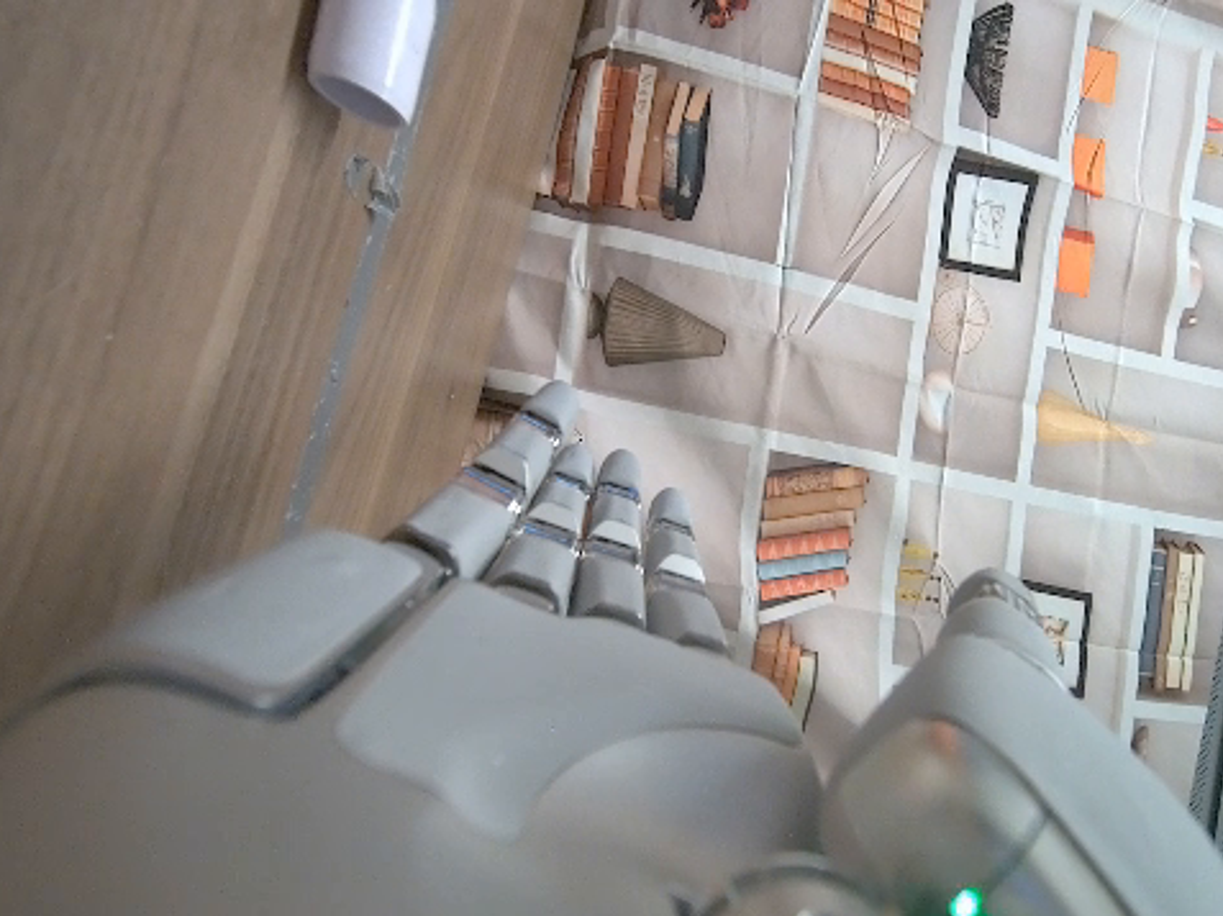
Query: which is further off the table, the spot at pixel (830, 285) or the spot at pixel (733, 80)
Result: It's the spot at pixel (830, 285).
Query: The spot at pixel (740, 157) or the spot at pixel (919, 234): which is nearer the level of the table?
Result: It's the spot at pixel (740, 157).
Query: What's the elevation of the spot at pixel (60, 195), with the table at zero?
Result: It's 0.0 centimetres up.
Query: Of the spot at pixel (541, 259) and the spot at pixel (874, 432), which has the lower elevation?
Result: The spot at pixel (541, 259) is lower.
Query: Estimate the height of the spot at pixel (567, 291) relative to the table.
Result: Its height is 5.0 centimetres.
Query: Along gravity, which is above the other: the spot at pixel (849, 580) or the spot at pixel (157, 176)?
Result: The spot at pixel (849, 580) is higher.
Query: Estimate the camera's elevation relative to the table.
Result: It's 13.9 centimetres up.
